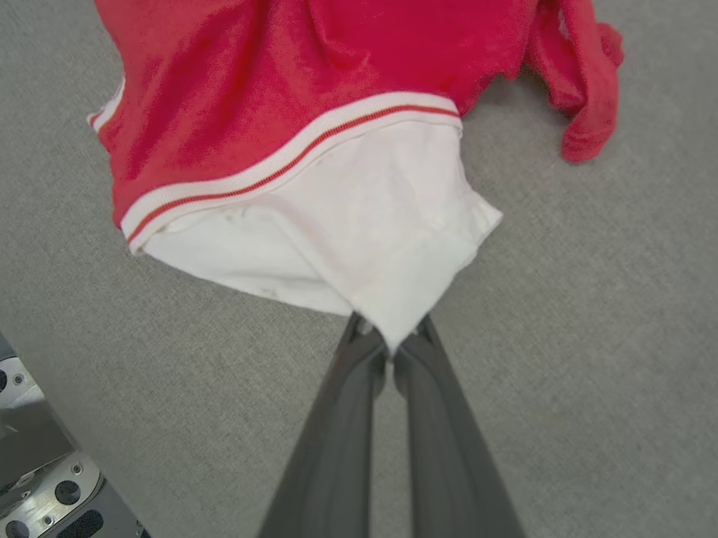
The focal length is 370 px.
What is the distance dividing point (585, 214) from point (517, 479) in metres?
0.14

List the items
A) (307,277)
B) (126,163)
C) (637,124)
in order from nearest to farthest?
1. (307,277)
2. (126,163)
3. (637,124)

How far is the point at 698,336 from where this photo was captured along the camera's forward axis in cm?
18.0

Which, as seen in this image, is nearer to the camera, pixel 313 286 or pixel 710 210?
pixel 313 286

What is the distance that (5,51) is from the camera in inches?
8.24

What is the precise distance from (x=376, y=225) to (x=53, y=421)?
491 mm

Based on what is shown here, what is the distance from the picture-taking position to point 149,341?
196mm

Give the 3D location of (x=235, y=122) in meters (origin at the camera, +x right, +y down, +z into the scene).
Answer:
(-0.060, -0.071, 0.179)

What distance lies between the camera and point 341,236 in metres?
0.13

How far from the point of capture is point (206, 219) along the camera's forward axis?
0.14 m

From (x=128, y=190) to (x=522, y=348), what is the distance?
0.20 metres

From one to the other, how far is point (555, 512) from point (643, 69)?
25.0 centimetres

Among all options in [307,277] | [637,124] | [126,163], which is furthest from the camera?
[637,124]

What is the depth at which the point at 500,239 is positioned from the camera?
0.18 m

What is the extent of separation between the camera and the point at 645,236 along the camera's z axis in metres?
0.18

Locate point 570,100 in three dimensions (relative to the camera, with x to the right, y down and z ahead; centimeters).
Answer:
(10.4, -8.3, 17.1)

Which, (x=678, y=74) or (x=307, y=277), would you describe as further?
(x=678, y=74)

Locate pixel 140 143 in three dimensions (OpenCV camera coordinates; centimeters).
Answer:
(-9.7, -5.6, 16.6)

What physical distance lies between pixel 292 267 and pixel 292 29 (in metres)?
0.12

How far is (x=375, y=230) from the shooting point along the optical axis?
0.12 m

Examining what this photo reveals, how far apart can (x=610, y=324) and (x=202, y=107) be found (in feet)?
0.74

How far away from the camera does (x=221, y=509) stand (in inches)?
7.59

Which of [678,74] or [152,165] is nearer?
[152,165]
